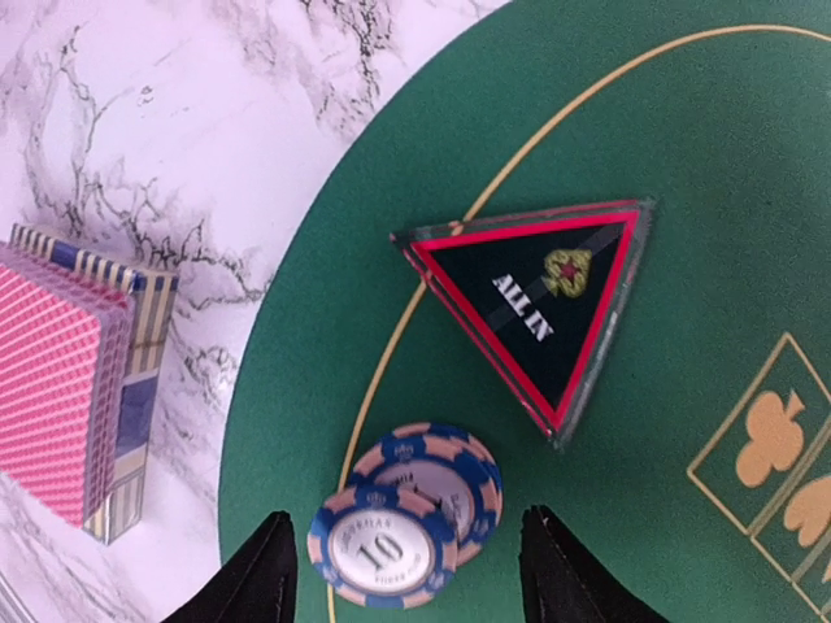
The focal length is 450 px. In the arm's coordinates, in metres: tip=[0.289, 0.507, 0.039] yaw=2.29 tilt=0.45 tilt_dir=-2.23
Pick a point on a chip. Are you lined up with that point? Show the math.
Chip: pixel (382, 544)
Spot straight below the gripper: (413, 517)
Offset right in the picture ≈ -0.007 m
Offset up in the picture ≈ -0.008 m
Picture right, in the arm's axes = (cos(yaw), sin(yaw)) = (cos(2.29), sin(2.29)) = (-0.659, 0.752)
Picture up, in the arm's axes = (-sin(yaw), cos(yaw)) = (-0.752, -0.659)
Move = offset right × picture right + offset up × picture up = -0.007 × (-0.659, 0.752) + (-0.008) × (-0.752, -0.659) = (0.011, 0.000) m
Target = tip + move = (0.289, 0.507) + (0.011, 0.000) = (0.300, 0.507) m
Length of the move = √(0.011² + 0.000²) = 0.011 m
Lined up (within 0.02 m)? 0.011 < 0.02, so yes
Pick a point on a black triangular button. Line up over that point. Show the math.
Black triangular button: pixel (535, 284)
Spot straight below the gripper: (413, 517)
Offset right in the picture ≈ 0.030 m
Offset up in the picture ≈ 0.057 m
Picture right, in the arm's axes = (cos(yaw), sin(yaw)) = (cos(2.29), sin(2.29)) = (-0.659, 0.752)
Picture up, in the arm's axes = (-sin(yaw), cos(yaw)) = (-0.752, -0.659)
Move = offset right × picture right + offset up × picture up = 0.030 × (-0.659, 0.752) + 0.057 × (-0.752, -0.659) = (-0.063, -0.015) m
Target = tip + move = (0.289, 0.507) + (-0.063, -0.015) = (0.226, 0.492) m
Length of the move = √((-0.063)² + (-0.015)²) = 0.065 m
Lined up already (within 0.02 m)? 0.065 ≥ 0.02, so no
